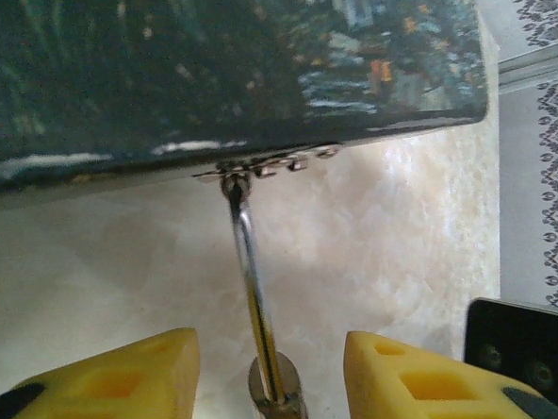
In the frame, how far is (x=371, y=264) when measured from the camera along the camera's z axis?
24.4 cm

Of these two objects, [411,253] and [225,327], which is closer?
[225,327]

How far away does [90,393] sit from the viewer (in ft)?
0.218

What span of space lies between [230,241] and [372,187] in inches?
5.09

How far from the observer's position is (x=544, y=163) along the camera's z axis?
21.62 inches

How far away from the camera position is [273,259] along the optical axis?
178 mm

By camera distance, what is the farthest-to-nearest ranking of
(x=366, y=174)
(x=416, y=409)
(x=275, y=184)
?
(x=366, y=174), (x=275, y=184), (x=416, y=409)

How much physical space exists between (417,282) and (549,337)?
0.570 ft

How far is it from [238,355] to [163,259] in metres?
0.055

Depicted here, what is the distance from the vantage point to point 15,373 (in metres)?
0.100

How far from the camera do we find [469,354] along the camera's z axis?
0.146 meters

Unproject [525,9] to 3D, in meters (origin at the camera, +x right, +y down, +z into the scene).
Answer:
(0.333, -0.269, 0.507)

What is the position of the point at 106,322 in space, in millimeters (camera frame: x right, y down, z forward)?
(-57, 37, 119)

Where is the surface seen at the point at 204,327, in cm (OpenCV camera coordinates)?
(-3.0, 4.7, 14.6)

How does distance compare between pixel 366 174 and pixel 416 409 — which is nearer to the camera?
pixel 416 409

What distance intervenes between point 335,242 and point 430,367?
0.145 m

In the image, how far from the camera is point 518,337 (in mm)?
130

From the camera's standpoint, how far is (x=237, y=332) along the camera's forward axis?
0.159 m

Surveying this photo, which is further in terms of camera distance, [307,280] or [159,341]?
[307,280]

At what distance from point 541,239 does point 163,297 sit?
22.18 inches

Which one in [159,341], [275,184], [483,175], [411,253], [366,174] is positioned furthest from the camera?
[483,175]

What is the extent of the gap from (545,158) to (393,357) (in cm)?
61.0

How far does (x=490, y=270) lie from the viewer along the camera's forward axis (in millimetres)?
446
